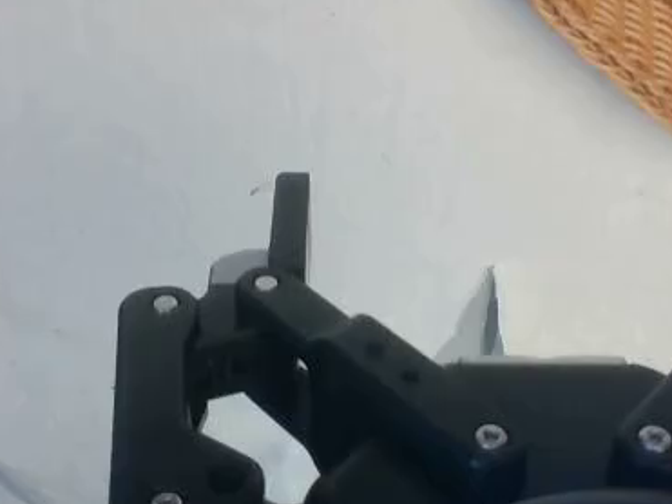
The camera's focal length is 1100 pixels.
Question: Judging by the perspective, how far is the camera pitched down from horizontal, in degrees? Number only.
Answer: 49

